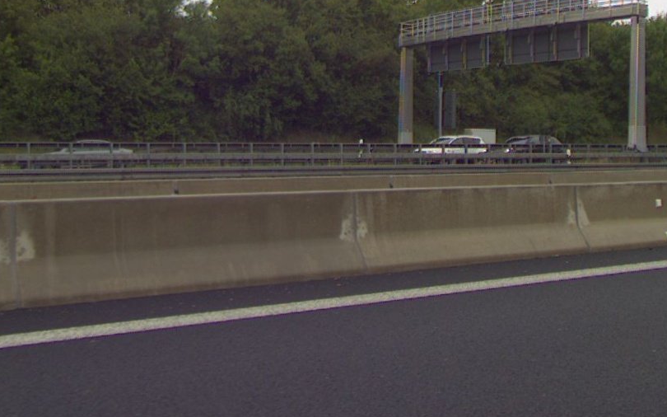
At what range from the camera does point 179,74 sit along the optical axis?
46.0m

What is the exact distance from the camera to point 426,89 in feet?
199

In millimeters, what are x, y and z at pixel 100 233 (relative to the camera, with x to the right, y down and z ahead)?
(-1999, 215, 6817)

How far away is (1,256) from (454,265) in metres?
4.71

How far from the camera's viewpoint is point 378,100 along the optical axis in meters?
55.4

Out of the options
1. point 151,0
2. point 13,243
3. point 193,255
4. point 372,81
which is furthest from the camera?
point 372,81

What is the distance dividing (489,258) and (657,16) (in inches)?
2736

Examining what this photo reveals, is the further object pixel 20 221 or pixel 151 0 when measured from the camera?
pixel 151 0

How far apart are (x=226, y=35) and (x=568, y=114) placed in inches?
1236

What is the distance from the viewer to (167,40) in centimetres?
5033

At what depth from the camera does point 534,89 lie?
6771cm

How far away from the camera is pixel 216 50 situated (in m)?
50.7

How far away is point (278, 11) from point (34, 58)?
1536 cm

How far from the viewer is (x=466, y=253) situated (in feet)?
30.3

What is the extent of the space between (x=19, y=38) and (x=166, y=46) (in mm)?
10187

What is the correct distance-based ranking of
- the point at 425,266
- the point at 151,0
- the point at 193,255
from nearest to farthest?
the point at 193,255 → the point at 425,266 → the point at 151,0

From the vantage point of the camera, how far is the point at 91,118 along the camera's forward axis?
142ft

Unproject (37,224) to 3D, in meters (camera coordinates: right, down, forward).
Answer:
(-2.43, 0.13, 6.49)

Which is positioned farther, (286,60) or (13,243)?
(286,60)

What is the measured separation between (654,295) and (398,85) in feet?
149

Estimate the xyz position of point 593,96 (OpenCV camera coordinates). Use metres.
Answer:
(22.19, -9.41, 72.25)

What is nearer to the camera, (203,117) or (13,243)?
(13,243)

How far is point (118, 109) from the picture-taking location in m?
44.4
